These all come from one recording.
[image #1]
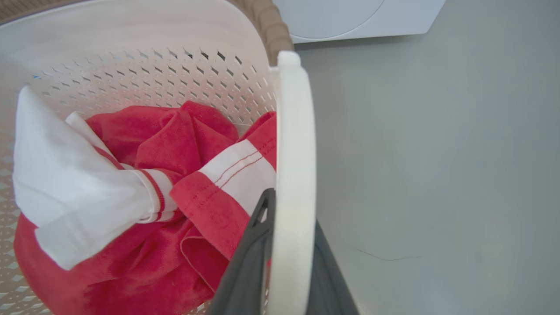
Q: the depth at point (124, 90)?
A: About 187 mm
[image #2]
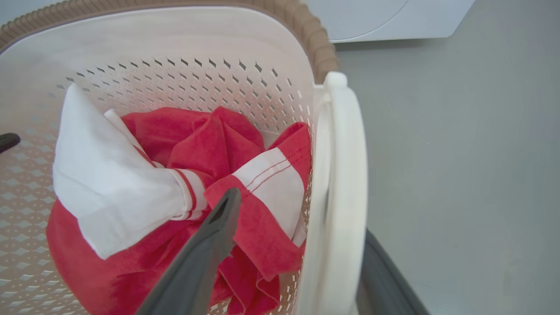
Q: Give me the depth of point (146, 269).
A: About 135 mm
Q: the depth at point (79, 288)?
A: About 138 mm
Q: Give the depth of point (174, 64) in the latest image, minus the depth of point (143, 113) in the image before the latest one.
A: -34 mm
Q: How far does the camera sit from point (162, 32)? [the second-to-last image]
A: About 143 mm
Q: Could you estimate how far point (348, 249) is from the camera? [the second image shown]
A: About 58 mm
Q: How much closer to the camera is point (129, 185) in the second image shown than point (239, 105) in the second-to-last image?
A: 67 mm
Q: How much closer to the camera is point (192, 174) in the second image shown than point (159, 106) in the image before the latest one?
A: 57 mm
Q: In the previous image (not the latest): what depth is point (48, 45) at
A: About 142 mm
